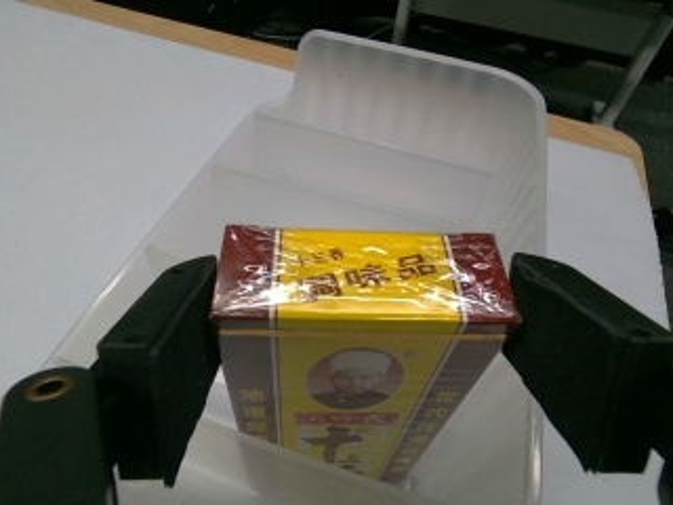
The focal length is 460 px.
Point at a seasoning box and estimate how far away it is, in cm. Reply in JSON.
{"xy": [364, 318], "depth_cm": 7.7}
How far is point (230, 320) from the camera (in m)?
0.077
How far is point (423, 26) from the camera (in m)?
1.921
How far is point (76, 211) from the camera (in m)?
0.269
